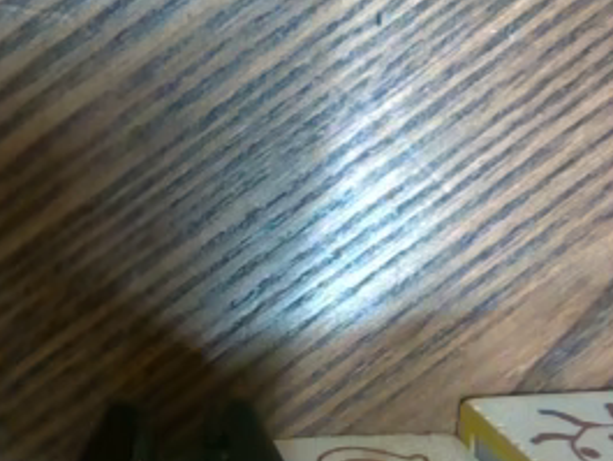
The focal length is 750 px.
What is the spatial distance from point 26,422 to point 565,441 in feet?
0.22

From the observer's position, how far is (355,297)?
0.334ft

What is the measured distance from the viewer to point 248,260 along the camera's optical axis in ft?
0.32

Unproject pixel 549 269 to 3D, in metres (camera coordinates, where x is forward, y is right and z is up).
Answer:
(0.109, 0.032, -0.005)

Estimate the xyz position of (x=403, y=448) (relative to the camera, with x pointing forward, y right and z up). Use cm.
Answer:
(10.5, 1.2, -2.8)

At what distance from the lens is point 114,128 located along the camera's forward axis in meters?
0.09

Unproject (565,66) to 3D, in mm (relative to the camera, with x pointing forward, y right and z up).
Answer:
(102, 32, 21)

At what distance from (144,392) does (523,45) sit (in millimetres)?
65

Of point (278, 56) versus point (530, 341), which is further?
point (530, 341)

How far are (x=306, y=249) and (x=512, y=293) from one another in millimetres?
30

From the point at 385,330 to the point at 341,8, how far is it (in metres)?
0.04

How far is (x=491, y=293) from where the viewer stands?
10.7cm

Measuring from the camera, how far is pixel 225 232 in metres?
0.10

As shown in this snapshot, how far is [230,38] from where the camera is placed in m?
0.09

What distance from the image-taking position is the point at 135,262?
92 mm

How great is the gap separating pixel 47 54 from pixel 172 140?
0.02 meters

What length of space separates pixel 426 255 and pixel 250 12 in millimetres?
39

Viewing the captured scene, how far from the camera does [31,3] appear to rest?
8.1 cm

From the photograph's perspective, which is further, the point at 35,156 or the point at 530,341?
the point at 530,341

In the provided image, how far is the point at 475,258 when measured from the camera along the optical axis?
4.15 inches
